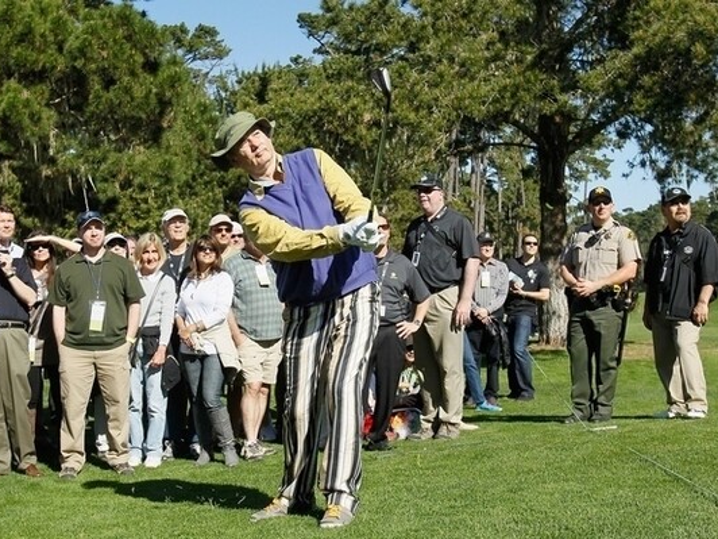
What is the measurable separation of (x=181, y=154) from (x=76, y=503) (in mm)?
14329

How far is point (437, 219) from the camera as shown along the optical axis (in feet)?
32.7

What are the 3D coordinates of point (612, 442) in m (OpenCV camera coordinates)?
(1.87, 1.27, 8.27)

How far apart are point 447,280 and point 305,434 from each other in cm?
390

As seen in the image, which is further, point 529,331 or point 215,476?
point 529,331

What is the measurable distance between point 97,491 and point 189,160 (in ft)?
48.7

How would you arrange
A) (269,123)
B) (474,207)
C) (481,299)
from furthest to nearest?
(474,207) → (481,299) → (269,123)

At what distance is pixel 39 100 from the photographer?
1890 cm

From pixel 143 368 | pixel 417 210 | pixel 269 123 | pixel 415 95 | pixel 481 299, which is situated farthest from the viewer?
pixel 417 210

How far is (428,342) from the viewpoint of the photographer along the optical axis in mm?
10050

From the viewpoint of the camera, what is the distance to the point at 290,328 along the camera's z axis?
20.3ft

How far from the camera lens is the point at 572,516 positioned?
19.1 ft

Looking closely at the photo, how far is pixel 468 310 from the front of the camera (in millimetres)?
9618

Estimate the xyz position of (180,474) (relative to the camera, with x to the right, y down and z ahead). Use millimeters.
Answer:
(-1413, 1621, 8885)

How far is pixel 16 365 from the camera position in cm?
907

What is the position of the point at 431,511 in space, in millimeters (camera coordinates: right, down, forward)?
(403, 1348, 6263)

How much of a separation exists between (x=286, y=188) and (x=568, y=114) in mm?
17531

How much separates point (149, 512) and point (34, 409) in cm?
322

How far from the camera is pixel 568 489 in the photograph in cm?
659

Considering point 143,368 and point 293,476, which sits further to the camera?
point 143,368

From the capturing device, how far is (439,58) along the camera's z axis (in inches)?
855

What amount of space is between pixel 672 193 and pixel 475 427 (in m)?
2.89

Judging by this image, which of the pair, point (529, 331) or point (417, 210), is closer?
point (529, 331)
